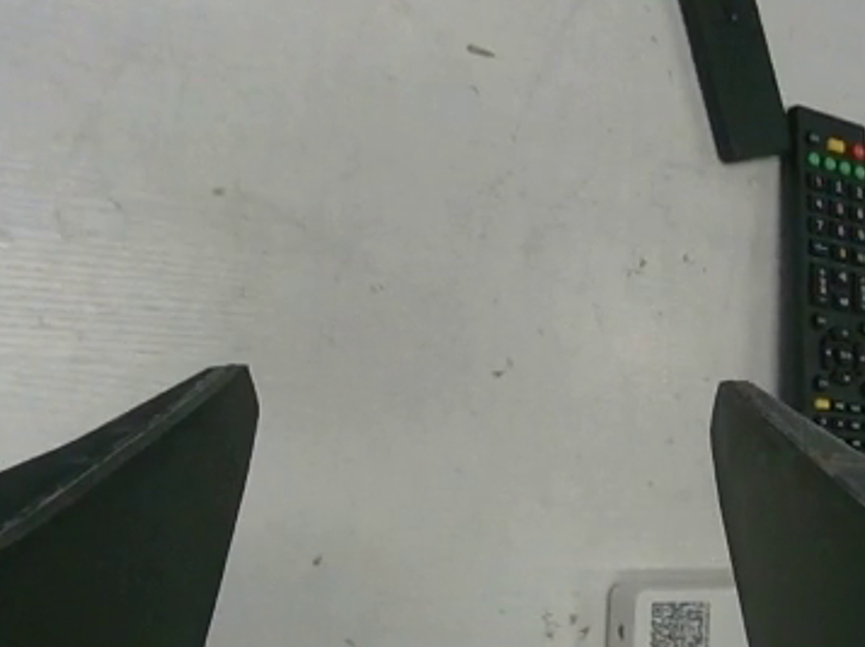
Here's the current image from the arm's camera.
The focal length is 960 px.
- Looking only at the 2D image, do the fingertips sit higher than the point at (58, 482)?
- Yes.
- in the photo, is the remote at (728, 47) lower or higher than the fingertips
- Higher.
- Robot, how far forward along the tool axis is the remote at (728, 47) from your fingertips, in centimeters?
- Approx. 28.3 centimeters.
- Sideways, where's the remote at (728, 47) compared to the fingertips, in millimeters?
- Right: 101 millimeters.
